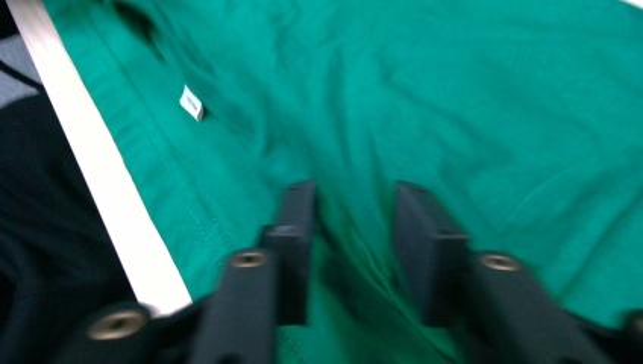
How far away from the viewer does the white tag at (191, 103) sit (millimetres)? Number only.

164

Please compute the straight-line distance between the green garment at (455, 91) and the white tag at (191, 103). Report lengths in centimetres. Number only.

12.9

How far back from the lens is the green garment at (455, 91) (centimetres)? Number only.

15.6

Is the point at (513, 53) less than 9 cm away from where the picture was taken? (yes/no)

no

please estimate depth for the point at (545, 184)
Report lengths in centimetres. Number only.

10.6

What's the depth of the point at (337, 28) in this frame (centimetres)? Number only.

18.1

